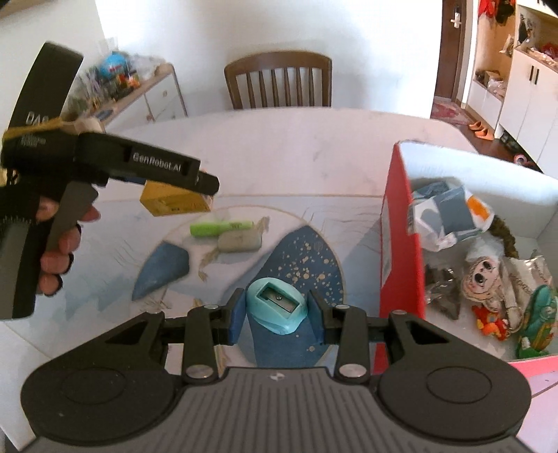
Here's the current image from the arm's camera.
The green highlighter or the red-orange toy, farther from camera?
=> green highlighter
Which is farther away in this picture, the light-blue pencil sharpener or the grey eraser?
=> grey eraser
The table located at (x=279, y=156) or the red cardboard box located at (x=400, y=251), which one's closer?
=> red cardboard box
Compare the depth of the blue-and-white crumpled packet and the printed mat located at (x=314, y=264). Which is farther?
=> printed mat
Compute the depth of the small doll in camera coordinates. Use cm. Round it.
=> 19
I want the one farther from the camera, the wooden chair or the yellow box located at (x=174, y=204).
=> wooden chair
